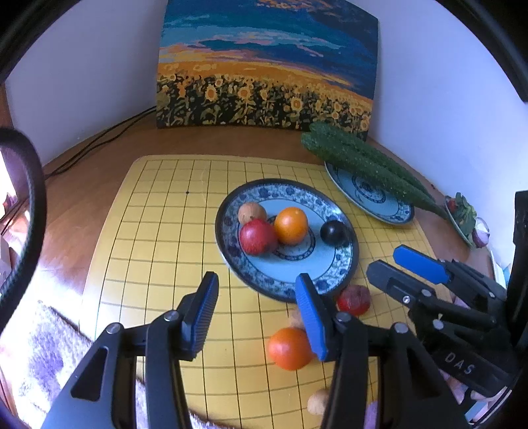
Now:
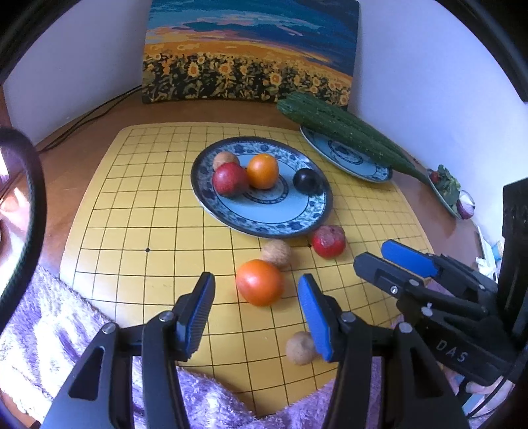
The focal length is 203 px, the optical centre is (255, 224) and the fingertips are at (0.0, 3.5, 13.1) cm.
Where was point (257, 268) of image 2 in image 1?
[286, 335]
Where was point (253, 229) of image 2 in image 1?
[281, 292]
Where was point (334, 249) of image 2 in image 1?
[359, 311]
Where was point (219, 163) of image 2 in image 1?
[245, 217]
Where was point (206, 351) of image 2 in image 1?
[234, 408]
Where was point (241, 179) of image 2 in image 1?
[270, 238]
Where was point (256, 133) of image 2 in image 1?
[280, 172]
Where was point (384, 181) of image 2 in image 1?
[406, 222]
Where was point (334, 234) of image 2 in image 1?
[361, 296]
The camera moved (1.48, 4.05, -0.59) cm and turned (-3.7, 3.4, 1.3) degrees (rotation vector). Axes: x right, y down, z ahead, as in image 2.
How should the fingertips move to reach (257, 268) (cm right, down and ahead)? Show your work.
Same point in image 1: (286, 335)
Lens distortion: too large to triangulate
Depth ≈ 12.9 cm
Right of the camera = (x − centre x) × depth / focal length = (257 − 255) × 12.9 / 203 = 0.1 cm
Down from the camera = (y − centre y) × depth / focal length = (268 − 224) × 12.9 / 203 = 2.8 cm
Offset = (right, down, depth) − fingertips = (0.1, 2.8, 12.9) − (0.0, 3.5, 13.1) = (0.1, -0.7, -0.2) cm
Would closing now pinch that exact spot? yes
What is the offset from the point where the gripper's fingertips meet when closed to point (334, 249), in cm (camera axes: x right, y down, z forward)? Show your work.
Same point in image 1: (359, 311)
Lens distortion: too large to triangulate
Depth ≈ 15.7 cm
Right of the camera ≈ 6.5 cm
Down from the camera ≈ 2.1 cm
Offset = (right, down, depth) − fingertips = (6.5, 2.1, 15.7) − (0.0, 3.5, 13.1) = (6.5, -1.4, 2.6) cm
Would closing now pinch that exact spot? no
